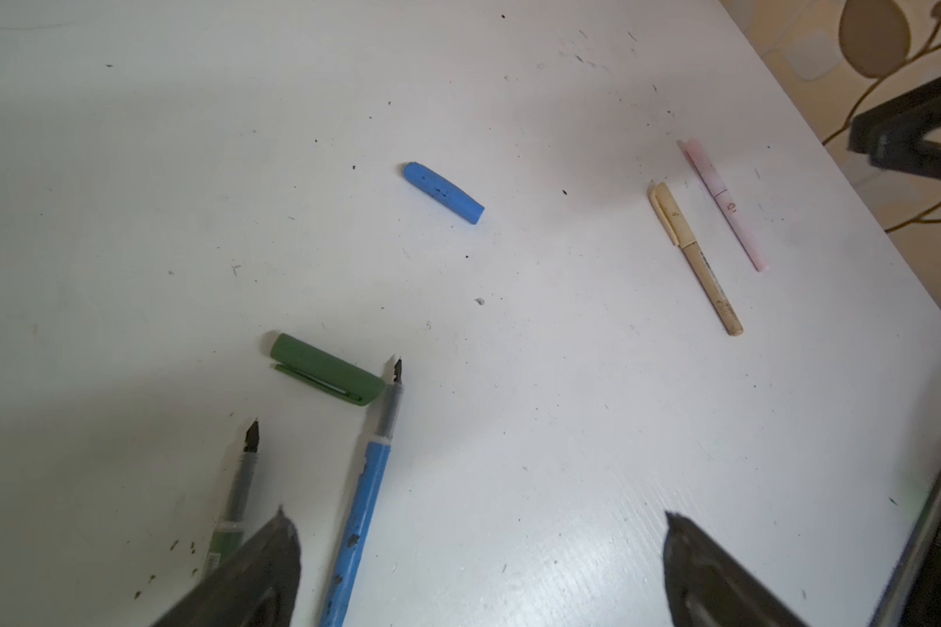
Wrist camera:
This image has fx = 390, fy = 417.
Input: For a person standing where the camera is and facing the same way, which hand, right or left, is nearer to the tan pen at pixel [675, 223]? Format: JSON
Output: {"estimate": "right"}
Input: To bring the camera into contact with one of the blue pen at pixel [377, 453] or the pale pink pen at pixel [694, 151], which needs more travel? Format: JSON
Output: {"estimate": "the pale pink pen"}
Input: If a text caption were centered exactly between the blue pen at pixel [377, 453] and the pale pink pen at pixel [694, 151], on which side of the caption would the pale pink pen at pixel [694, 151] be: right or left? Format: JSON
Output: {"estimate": "right"}
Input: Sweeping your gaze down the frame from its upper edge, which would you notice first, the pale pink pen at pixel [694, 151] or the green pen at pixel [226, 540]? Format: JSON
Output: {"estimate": "the pale pink pen"}
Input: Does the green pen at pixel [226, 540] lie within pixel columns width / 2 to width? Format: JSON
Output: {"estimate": "no"}
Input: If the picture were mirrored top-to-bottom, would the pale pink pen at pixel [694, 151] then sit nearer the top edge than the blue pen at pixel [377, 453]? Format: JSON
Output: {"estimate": "no"}
